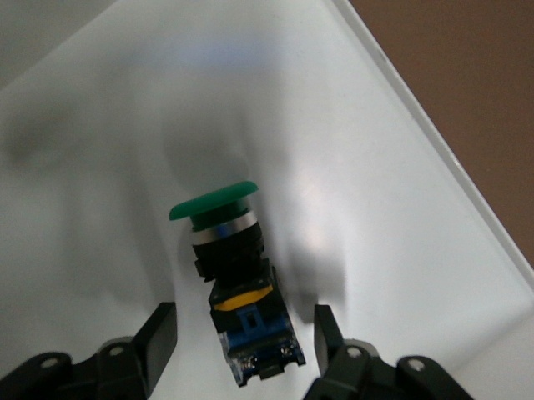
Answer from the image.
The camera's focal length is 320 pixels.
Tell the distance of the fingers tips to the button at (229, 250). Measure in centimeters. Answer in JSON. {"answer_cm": 5.4}
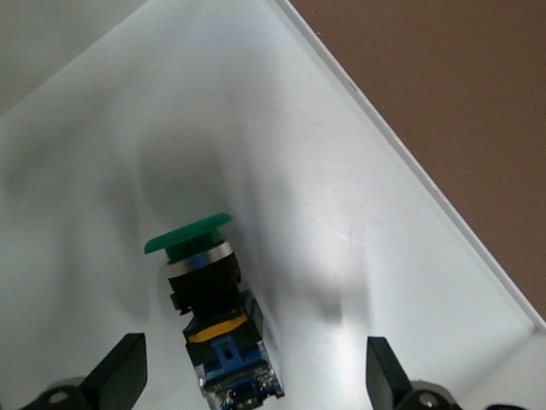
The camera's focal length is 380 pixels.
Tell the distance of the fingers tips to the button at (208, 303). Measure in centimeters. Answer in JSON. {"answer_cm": 3.2}
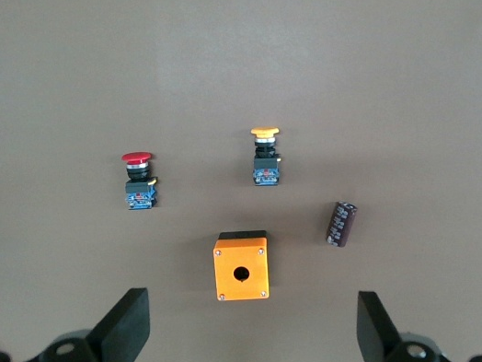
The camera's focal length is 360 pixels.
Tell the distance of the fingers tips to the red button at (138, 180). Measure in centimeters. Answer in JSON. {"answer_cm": 38.5}
